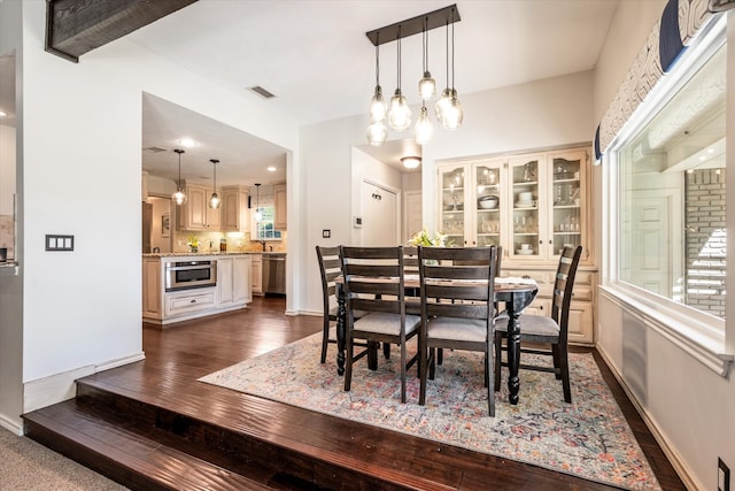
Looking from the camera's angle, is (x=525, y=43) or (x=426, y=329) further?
(x=525, y=43)

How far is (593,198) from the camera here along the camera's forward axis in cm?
357

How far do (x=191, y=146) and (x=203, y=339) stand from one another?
2.63 m

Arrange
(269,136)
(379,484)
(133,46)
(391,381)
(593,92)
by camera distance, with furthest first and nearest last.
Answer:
(269,136), (593,92), (133,46), (391,381), (379,484)

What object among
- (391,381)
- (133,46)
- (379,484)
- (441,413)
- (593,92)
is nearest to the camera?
(379,484)

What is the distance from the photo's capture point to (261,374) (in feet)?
8.64

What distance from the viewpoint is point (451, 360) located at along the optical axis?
298 cm

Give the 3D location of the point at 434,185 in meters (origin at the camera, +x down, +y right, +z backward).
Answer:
(-0.72, 0.81, -4.29)

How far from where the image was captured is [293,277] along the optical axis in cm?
500

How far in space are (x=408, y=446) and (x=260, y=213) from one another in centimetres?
677

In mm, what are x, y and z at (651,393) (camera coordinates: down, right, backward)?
(795, 1525, -1913)

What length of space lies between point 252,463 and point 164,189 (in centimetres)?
654

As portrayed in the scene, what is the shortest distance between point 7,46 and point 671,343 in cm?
429

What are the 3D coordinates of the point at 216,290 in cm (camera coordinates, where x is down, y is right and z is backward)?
(65, -220, -519)

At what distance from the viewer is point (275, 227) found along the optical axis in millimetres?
7449

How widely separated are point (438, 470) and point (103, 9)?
313 cm

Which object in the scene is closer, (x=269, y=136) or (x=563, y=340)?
(x=563, y=340)

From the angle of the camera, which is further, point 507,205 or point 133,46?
point 507,205

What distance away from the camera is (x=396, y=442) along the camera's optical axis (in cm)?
173

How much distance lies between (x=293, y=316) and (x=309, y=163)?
7.01 feet

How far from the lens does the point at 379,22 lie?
2785 millimetres

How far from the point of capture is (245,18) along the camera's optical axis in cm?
273

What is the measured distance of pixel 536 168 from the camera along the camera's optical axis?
153 inches
